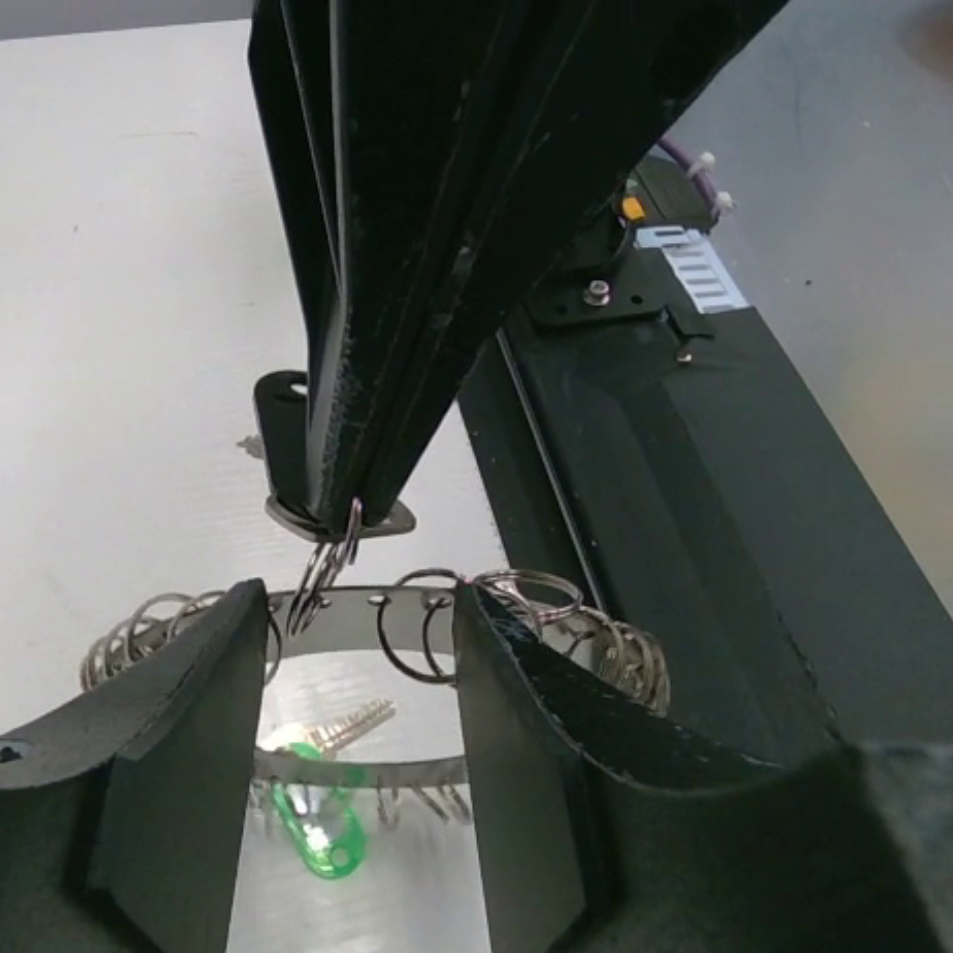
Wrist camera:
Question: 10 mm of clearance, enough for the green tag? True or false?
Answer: false

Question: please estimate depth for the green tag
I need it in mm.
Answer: about 280 mm

